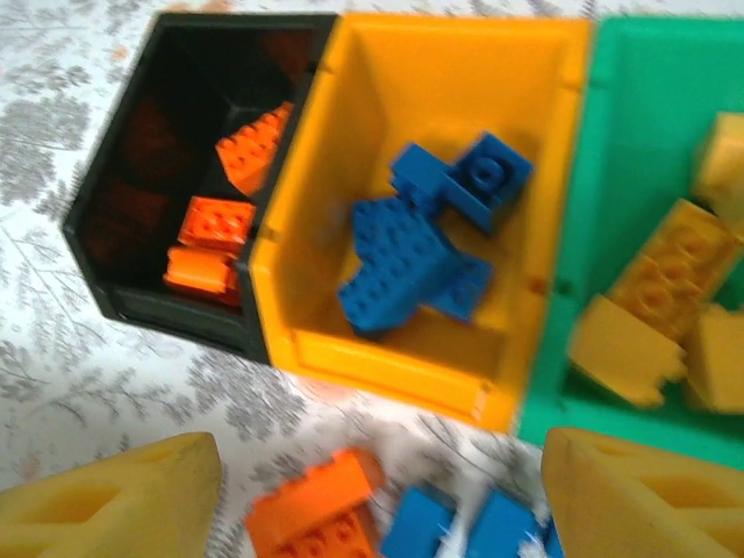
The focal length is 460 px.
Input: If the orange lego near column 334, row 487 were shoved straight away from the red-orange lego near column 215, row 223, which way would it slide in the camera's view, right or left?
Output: right
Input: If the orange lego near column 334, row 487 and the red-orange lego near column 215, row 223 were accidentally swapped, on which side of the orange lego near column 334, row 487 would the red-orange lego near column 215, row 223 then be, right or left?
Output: right
